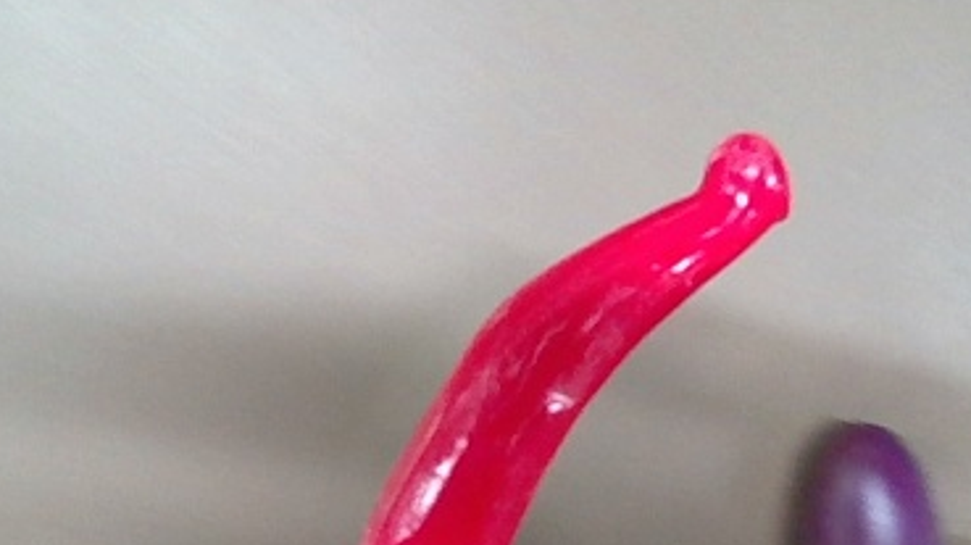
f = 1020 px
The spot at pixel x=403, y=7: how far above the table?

0.000 m.

